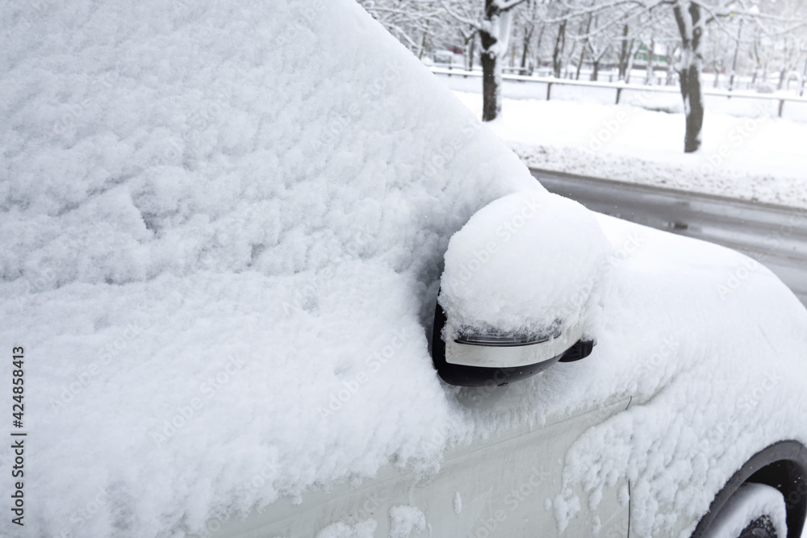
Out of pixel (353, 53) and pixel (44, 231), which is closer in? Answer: pixel (44, 231)
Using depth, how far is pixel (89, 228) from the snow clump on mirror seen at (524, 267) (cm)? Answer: ~52.8 cm
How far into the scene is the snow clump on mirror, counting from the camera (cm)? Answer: ~115.7 cm
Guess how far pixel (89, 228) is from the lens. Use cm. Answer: ~103.1 cm
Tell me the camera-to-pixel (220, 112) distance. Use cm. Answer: ~111.5 cm
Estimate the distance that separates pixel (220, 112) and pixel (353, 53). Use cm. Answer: ~21.8 cm
